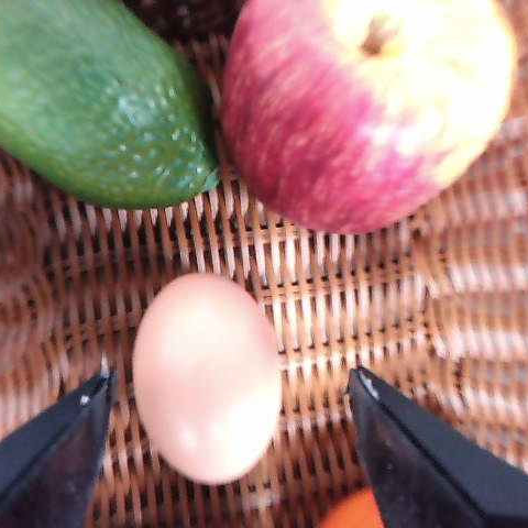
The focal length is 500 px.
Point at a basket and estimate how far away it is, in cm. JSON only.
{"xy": [9, 283], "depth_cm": 15.3}
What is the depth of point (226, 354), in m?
0.135
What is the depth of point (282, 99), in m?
0.109
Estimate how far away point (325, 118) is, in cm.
10.6
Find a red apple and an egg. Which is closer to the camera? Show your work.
Red apple: pixel (361, 105), depth ~ 10.4 cm
Egg: pixel (207, 382), depth ~ 13.4 cm
Depths: 10.4 < 13.4
Closer: red apple
